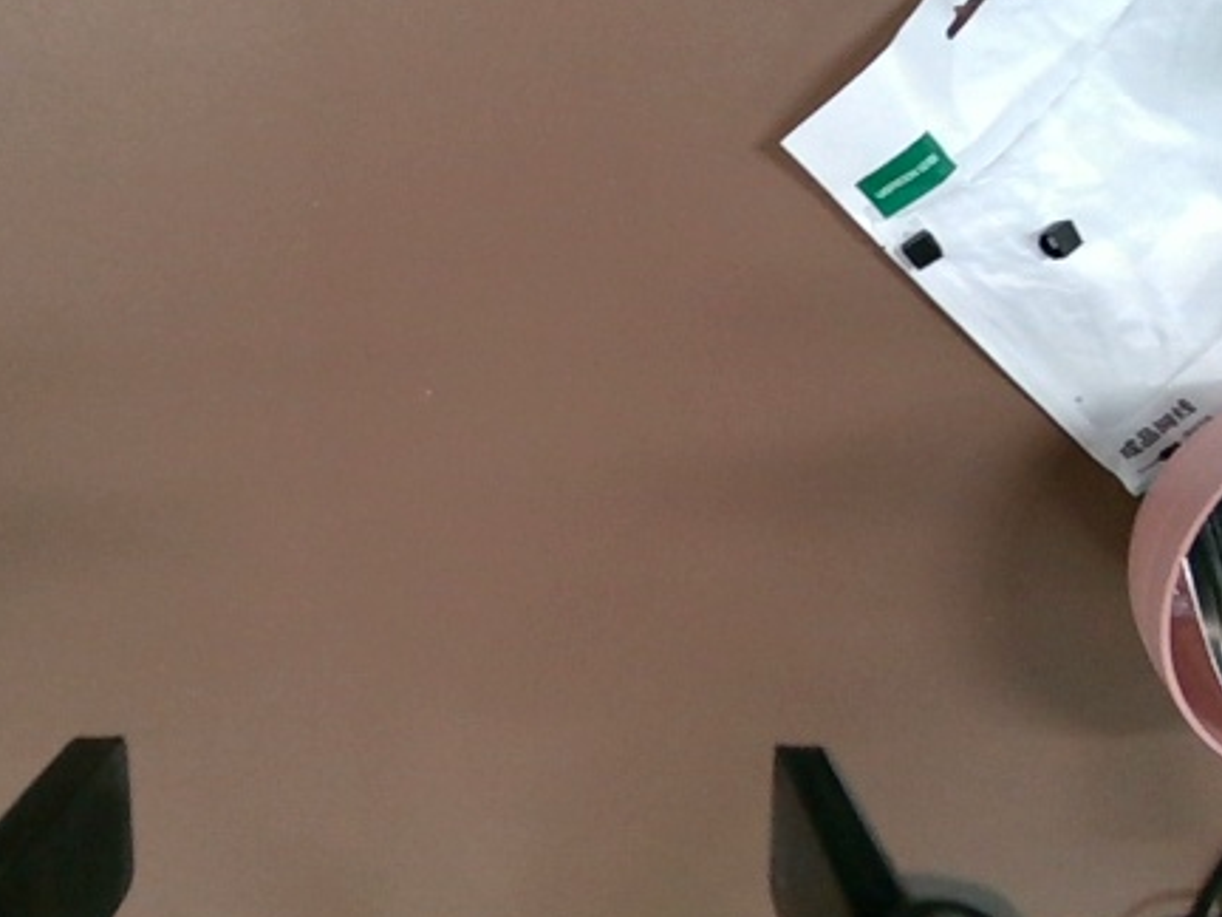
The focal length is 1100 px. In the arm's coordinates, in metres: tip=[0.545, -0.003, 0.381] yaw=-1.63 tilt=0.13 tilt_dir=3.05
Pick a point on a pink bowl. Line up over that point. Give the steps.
Pink bowl: at (1195, 479)
Where the gripper would land: (506, 307)
Offset right in the picture ≈ 0.309 m
Offset up in the picture ≈ -0.068 m
Picture right, in the arm's axes = (cos(yaw), sin(yaw)) = (cos(-1.63), sin(-1.63)) = (-0.059, -0.998)
Picture up, in the arm's axes = (-sin(yaw), cos(yaw)) = (0.998, -0.059)
Move = offset right × picture right + offset up × picture up = 0.309 × (-0.059, -0.998) + (-0.068) × (0.998, -0.059) = (-0.086, -0.304) m
Target = tip + move = (0.545, -0.003) + (-0.086, -0.304) = (0.459, -0.307) m
Length of the move = √((-0.086)² + (-0.304)²) = 0.316 m
Lined up already (within 0.02 m)? 0.316 ≥ 0.02, so no
